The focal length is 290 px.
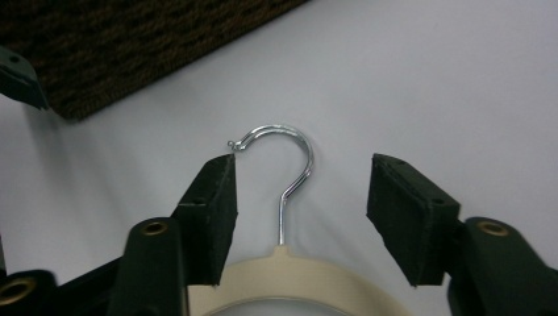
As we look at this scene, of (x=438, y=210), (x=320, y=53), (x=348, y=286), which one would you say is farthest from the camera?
(x=320, y=53)

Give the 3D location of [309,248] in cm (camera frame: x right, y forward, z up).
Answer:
(1.6, 15.0, -4.7)

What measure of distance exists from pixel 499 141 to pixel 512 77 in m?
0.055

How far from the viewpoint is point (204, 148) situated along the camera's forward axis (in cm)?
19.0

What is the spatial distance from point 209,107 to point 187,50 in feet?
0.162

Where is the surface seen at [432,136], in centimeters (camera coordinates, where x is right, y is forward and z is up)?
(9.4, 17.4, 1.3)

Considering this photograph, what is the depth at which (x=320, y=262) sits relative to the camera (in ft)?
0.468

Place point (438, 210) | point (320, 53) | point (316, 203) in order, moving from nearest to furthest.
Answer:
point (438, 210) < point (316, 203) < point (320, 53)

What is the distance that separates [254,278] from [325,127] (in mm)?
101

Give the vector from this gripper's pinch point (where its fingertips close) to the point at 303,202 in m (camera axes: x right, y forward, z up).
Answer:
(0.005, 0.051, -0.019)

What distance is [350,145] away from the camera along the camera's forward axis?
178 millimetres

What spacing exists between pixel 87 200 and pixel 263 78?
0.476ft

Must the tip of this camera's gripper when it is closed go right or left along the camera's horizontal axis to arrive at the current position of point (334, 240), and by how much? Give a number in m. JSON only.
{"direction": "right", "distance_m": 0.021}

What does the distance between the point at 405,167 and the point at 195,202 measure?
63 millimetres

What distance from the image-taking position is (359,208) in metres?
0.157

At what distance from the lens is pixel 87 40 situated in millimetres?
179

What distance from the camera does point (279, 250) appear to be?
0.150 m

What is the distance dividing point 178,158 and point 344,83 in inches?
4.94

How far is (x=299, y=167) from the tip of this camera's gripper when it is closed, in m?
0.062

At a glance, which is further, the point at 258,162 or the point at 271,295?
the point at 258,162

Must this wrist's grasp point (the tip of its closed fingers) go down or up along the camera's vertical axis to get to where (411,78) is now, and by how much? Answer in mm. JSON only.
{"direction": "up", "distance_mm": 62}

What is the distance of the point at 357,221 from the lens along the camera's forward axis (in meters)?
0.154

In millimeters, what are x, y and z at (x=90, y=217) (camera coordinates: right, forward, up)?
(-116, 175, -37)

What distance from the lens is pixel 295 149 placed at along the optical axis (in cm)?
18.2

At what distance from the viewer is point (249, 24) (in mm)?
231

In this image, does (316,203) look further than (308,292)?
Yes
